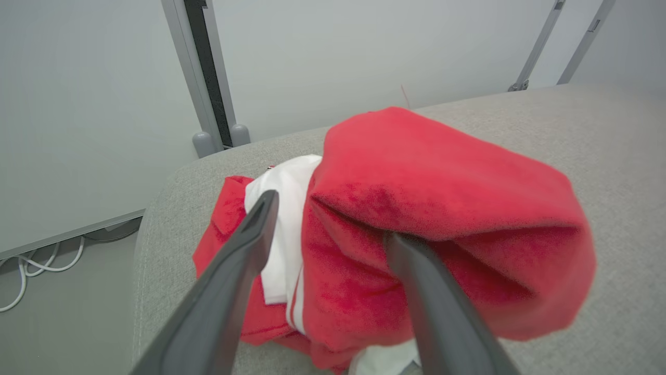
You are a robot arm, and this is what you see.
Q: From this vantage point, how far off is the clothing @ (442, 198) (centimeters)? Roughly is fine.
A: Around 7 centimeters.
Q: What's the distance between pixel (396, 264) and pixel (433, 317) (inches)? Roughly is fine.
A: Around 1 inch.
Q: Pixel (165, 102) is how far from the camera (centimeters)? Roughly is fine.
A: Around 47 centimeters.
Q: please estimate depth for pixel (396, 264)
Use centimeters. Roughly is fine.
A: Around 8 centimeters.
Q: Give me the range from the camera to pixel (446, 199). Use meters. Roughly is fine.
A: Around 0.07 meters.
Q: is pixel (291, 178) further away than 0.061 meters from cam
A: Yes.
